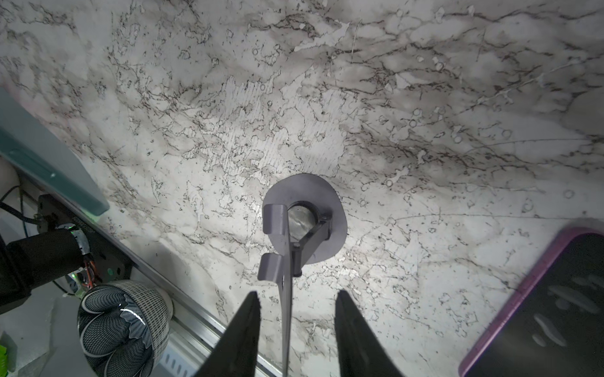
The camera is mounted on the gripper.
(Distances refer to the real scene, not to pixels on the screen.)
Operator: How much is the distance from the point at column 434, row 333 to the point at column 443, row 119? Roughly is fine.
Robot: 17 cm
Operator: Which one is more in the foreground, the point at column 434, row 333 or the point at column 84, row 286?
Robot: the point at column 434, row 333
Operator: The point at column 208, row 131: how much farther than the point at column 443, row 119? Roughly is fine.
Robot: 6 cm
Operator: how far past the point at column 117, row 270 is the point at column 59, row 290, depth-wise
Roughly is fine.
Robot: 6 cm
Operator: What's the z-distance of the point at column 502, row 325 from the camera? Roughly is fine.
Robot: 17 cm
